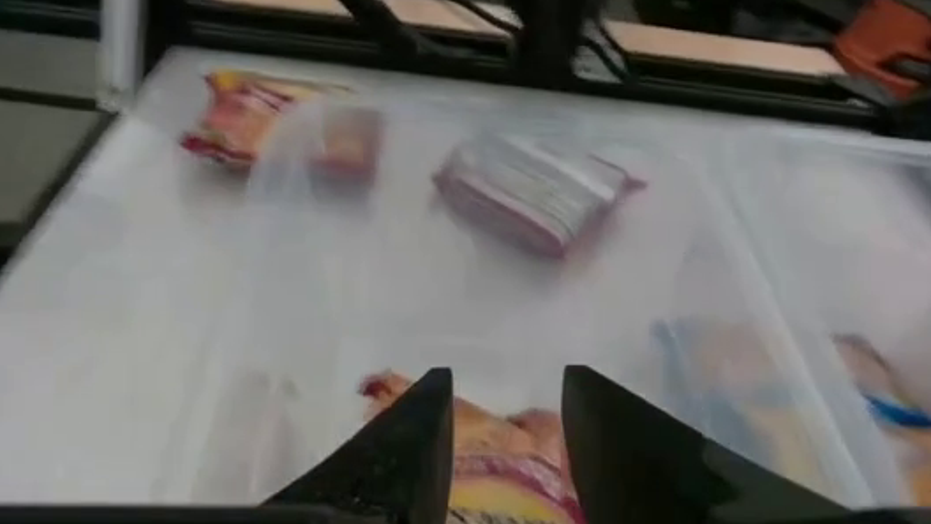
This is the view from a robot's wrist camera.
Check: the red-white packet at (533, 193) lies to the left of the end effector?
No
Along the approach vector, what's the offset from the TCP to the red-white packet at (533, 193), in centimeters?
Approximately 29.9 cm
